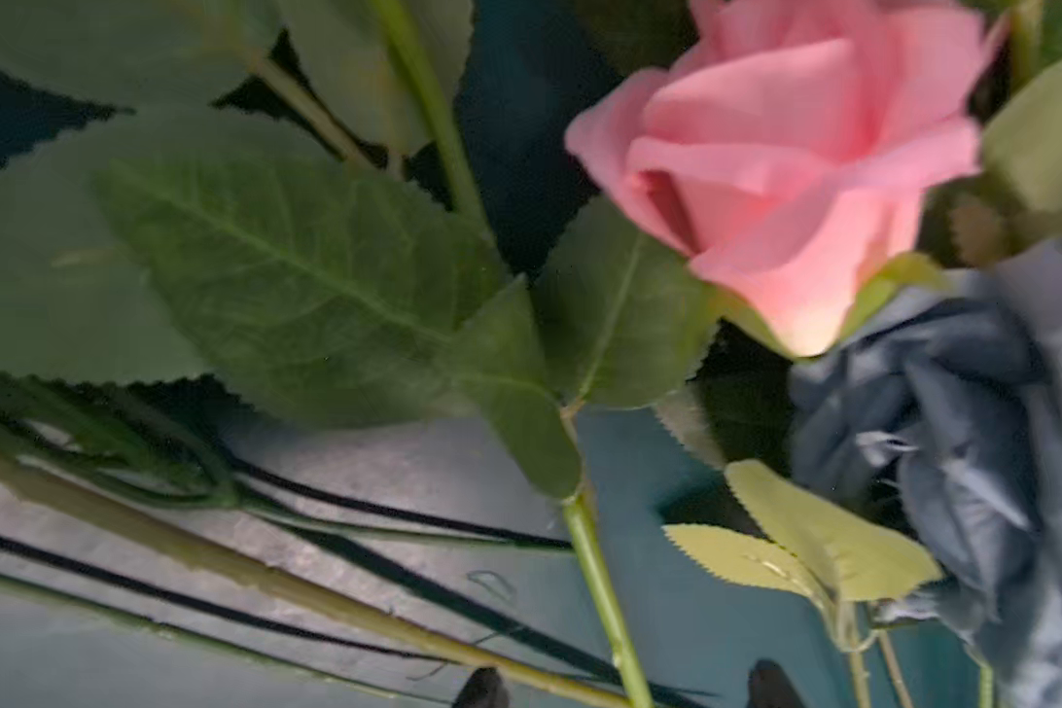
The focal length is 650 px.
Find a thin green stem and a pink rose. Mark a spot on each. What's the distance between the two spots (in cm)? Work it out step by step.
Thin green stem: pixel (609, 621), depth ≈ 14.7 cm
Pink rose: pixel (787, 146), depth ≈ 8.5 cm
Offset across the image ≈ 8.9 cm
Depth offset = 14.7 - 8.5 = 6.2 cm
Total distance = √(offset across the image² + depth offset²) = √(8.9² + 6.2²) = 10.8 cm
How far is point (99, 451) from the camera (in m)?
0.10
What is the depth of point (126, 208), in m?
0.09
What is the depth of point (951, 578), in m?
0.13
